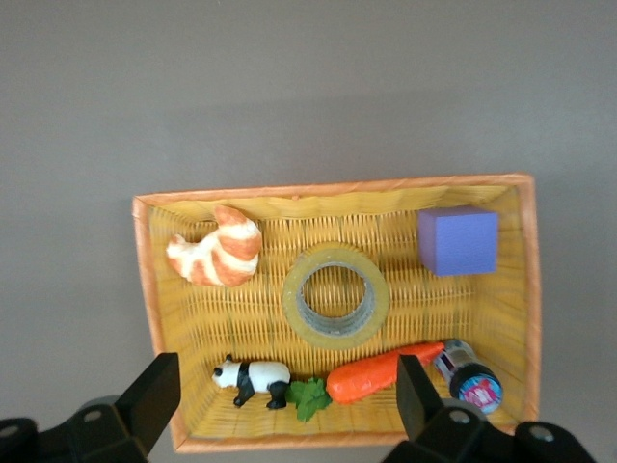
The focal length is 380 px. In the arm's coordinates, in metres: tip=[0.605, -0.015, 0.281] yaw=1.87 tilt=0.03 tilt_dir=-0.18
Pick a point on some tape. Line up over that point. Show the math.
Tape: at (336, 296)
Spot straight below the gripper: (304, 271)
Error right in the picture ≈ 0.036 m
Error up in the picture ≈ -0.042 m
Picture right, in the arm's axes = (cos(yaw), sin(yaw)) = (cos(1.87), sin(1.87)) = (-0.295, 0.956)
Picture up, in the arm's axes = (-sin(yaw), cos(yaw)) = (-0.956, -0.295)
Move = error right × picture right + error up × picture up = 0.036 × (-0.295, 0.956) + (-0.042) × (-0.956, -0.295) = (0.030, 0.047) m
New position = tip + move = (0.605, -0.015) + (0.030, 0.047) = (0.635, 0.032) m
Length of the move = √(0.030² + 0.047²) = 0.056 m
Lined up before moving (within 0.02 m)? 0.056 ≥ 0.02, so no
